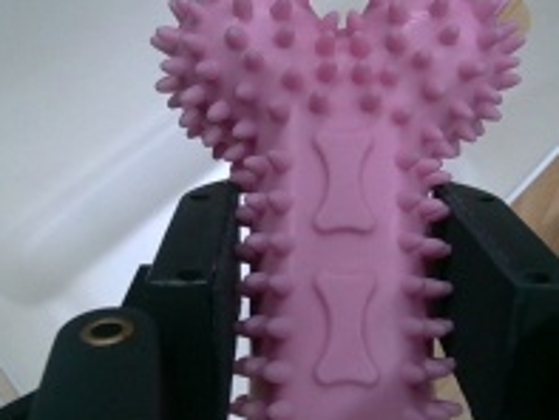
**Question:** Tell me the distance between the camera and pixel (126, 242). Report lengths in centimeters.
**Answer:** Around 33.1 cm.

**Question:** Tell me the distance between the camera and pixel (165, 341). Report lengths in centimeters.
**Answer:** Around 7.7 cm.

**Question:** Tell me the distance between the camera and pixel (356, 219). Report lengths in centimeters.
**Answer:** Around 8.7 cm.

**Question:** Tell me the distance between the camera and pixel (183, 265). Report lengths in centimeters.
**Answer:** Around 7.9 cm.

**Question:** Tell me the distance between the camera and pixel (387, 307). Report lengths in centimeters.
**Answer:** Around 8.5 cm.

**Question:** Tell me the distance between the camera and pixel (319, 381). Report lengths in centimeters.
**Answer:** Around 8.1 cm.

**Question:** How far apart, point to point, are pixel (319, 381) and pixel (165, 341)? Report lengths in centimeters.
**Answer:** Around 2.1 cm.

**Question:** Find the depth of pixel (398, 356). Report lengths in centimeters.
**Answer:** Around 8.3 cm.

